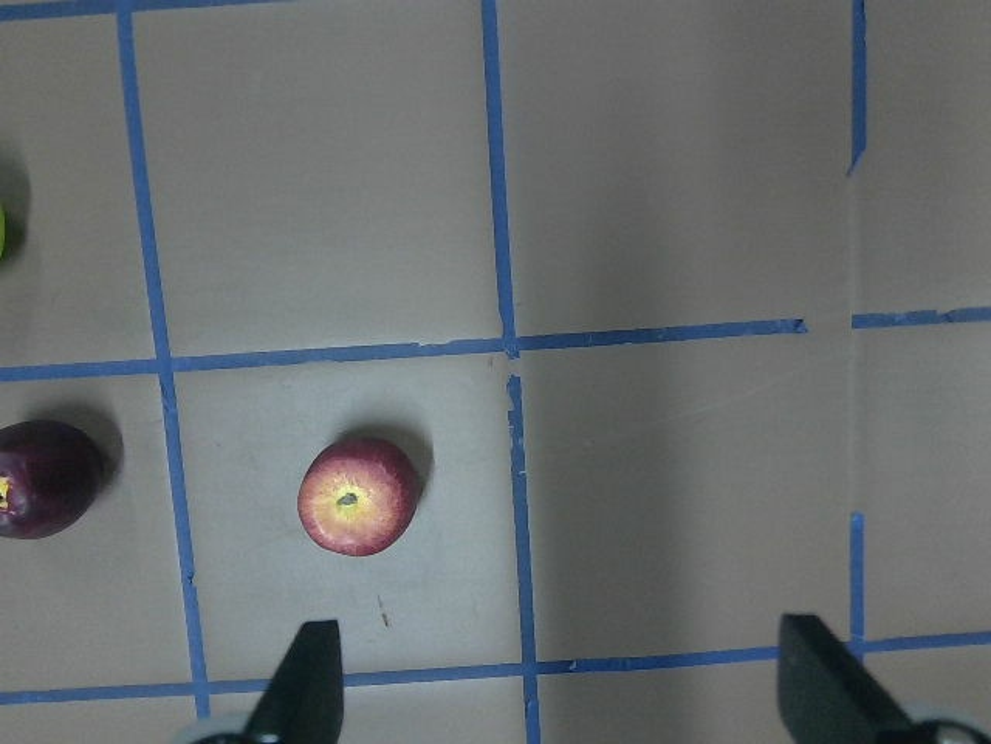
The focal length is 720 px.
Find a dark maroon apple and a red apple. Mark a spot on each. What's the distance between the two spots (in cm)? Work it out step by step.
Dark maroon apple: pixel (47, 476), depth ≈ 45.0 cm
Red apple: pixel (356, 496), depth ≈ 44.9 cm
Offset across the image ≈ 19.5 cm
Depth offset = 45.0 − 44.9 = 0.1 cm
Total distance = √(offset across the image² + depth offset²) = √(19.5² + 0.1²) = 19.5 cm
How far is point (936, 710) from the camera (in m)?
0.532
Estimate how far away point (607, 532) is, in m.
0.513
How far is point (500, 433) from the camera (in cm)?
50.5
